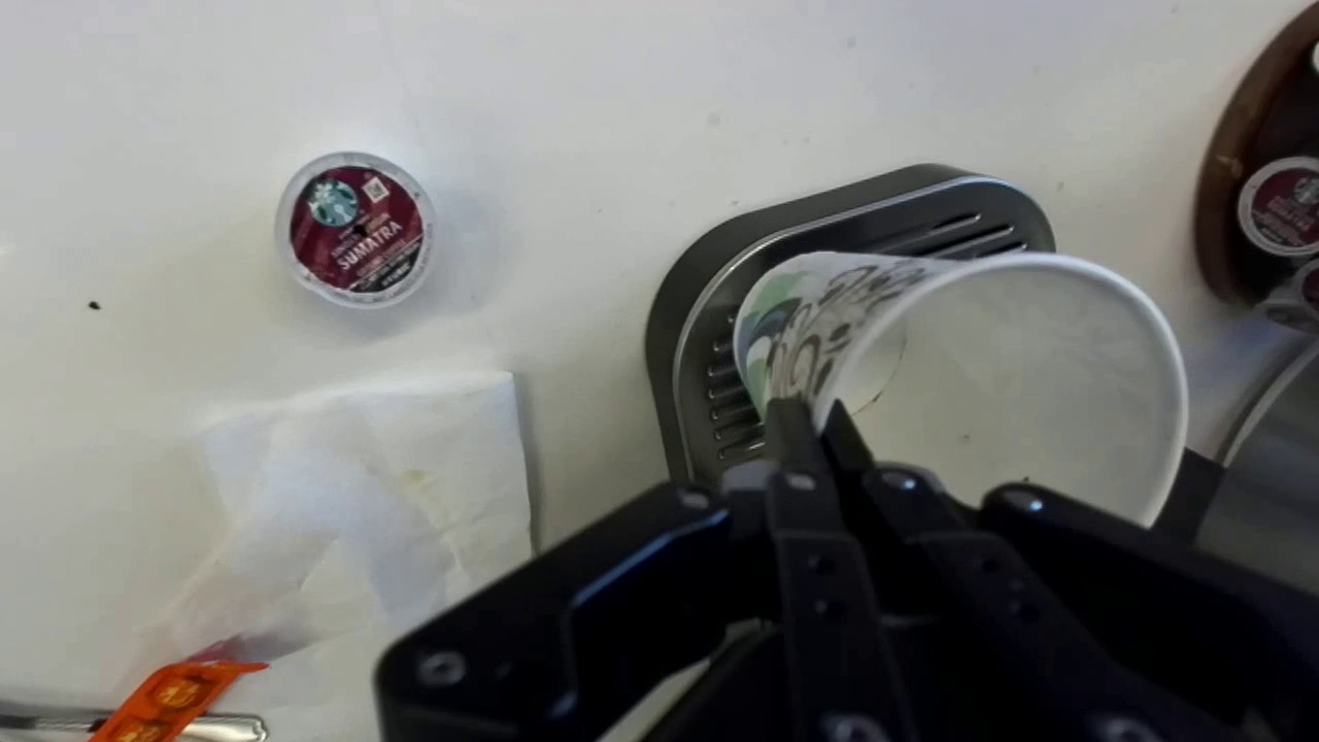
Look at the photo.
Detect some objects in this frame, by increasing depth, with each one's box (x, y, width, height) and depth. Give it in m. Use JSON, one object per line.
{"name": "white paper napkin", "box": [162, 372, 370, 341], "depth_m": 0.322}
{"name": "black drip tray", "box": [646, 165, 409, 320], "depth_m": 0.329}
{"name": "brown wooden bowl", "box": [1194, 3, 125, 303], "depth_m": 0.403}

